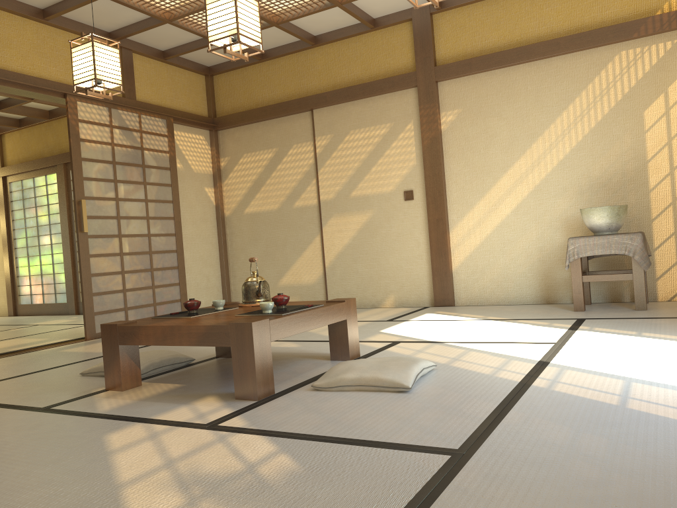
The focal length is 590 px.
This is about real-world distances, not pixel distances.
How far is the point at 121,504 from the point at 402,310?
4.33 metres

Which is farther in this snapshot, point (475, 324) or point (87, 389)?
point (475, 324)

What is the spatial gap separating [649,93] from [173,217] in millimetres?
4758

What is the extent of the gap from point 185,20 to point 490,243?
12.0 ft

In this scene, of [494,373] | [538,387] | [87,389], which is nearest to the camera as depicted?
[538,387]

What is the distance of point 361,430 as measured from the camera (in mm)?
2059

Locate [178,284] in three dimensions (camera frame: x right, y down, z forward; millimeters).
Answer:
(-1752, 336, 6408)

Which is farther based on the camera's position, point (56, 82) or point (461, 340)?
point (56, 82)

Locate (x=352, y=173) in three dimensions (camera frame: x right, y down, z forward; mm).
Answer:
(154, -868, 6334)

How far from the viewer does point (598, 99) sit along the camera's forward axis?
5.12 metres

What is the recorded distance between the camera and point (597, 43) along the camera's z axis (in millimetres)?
5041

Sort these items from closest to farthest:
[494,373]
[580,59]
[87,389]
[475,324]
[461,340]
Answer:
[494,373] < [87,389] < [461,340] < [475,324] < [580,59]

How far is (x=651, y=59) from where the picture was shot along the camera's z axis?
492cm

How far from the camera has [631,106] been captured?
5.00 metres

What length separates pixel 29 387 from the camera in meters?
3.34

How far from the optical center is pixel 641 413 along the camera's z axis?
2.00 m

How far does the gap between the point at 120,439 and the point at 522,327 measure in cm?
283

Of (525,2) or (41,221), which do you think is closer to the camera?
(525,2)

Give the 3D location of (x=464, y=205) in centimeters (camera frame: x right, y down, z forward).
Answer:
(123, -48, 574)

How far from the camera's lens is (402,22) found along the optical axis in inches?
235

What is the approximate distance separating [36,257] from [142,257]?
4.08 meters

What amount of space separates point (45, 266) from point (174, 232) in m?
3.76

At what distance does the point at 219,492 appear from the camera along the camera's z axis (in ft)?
5.30
